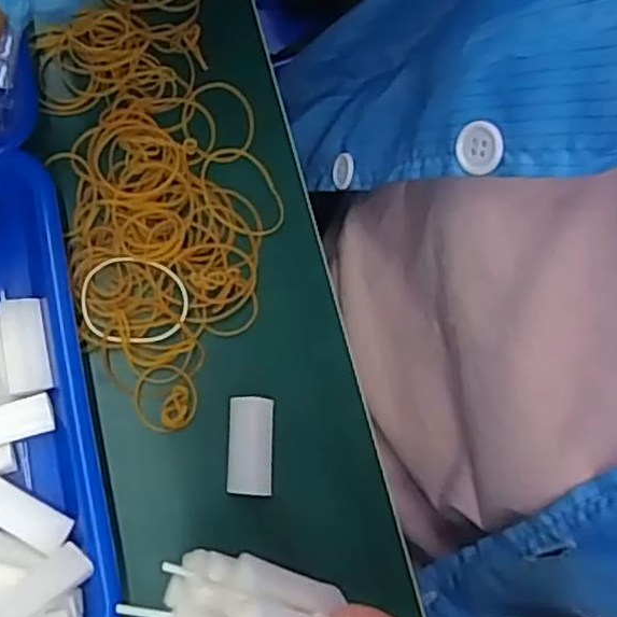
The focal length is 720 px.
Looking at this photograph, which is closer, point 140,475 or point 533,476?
point 533,476

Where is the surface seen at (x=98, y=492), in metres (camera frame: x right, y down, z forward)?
(-0.098, 0.085, 0.325)

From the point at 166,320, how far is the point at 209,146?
100 millimetres

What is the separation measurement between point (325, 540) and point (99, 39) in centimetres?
29.0

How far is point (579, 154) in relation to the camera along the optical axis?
0.256 m

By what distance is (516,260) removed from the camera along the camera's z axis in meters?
0.298

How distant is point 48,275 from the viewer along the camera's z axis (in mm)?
344

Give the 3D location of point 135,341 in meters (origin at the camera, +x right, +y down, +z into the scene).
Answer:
(-0.088, 0.016, 0.351)

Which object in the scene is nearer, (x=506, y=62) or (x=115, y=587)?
(x=506, y=62)

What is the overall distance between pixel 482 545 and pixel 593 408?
105 mm

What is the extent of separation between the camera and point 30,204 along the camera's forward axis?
34.2 cm

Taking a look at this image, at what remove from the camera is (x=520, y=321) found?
0.986 ft

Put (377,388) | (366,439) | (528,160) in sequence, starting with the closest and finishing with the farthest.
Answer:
(528,160)
(366,439)
(377,388)

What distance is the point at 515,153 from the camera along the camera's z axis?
0.898 feet

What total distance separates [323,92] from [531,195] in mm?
208

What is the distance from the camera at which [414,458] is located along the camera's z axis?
416 mm

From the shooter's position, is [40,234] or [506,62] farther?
[40,234]

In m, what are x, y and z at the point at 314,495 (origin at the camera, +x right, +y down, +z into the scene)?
(0.001, 0.092, 0.371)

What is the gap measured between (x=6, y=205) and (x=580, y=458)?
0.275 metres

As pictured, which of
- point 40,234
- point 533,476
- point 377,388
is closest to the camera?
point 533,476

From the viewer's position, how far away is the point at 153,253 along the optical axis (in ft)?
1.163

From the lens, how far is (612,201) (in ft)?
0.887

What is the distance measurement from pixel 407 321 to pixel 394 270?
2.8 centimetres
